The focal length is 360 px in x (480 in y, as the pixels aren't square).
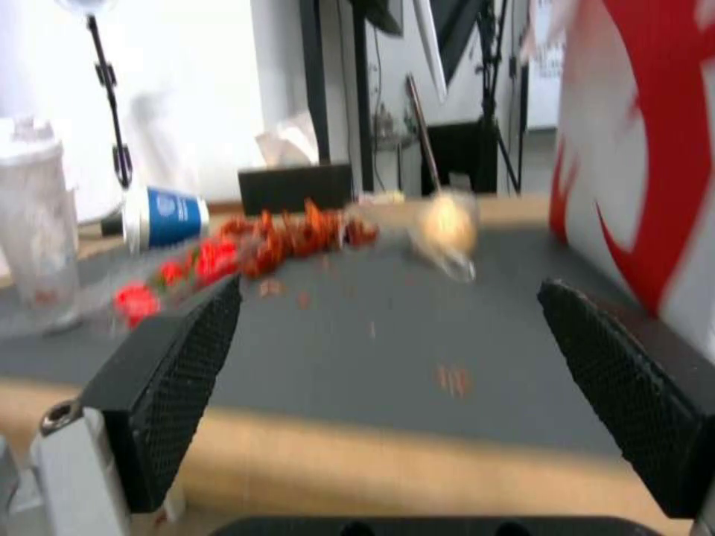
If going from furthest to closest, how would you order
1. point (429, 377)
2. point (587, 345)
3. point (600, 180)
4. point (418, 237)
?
point (418, 237) > point (600, 180) > point (429, 377) > point (587, 345)

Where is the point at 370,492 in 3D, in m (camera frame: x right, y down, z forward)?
(0.006, 0.078, 0.169)

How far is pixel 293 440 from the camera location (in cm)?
20.2

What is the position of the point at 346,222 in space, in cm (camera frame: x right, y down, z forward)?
(-1.7, -5.3, 53.2)

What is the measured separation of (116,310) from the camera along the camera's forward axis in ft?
1.074

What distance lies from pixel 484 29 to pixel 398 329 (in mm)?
1665

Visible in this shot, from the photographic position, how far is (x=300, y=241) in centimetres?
49.8

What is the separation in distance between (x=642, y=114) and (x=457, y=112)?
8.081 feet

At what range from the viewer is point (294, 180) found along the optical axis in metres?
0.756

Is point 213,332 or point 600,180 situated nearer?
point 213,332

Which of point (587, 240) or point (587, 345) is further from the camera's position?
point (587, 240)

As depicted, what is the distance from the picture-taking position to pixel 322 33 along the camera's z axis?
1.053m

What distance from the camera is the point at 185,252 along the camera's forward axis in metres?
0.492

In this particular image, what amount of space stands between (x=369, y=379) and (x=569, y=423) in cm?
11.6

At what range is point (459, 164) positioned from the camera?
2551mm

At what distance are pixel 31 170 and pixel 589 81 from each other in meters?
0.584

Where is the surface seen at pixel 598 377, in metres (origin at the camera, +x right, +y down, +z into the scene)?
(0.062, 0.021, 0.093)

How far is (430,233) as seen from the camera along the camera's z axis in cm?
41.9

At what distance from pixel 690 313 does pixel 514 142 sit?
2.383m

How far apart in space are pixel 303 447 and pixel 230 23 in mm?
840

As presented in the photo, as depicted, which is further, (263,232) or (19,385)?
(263,232)

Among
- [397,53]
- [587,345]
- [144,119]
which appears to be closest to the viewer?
[587,345]

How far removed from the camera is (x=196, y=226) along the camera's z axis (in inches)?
24.61
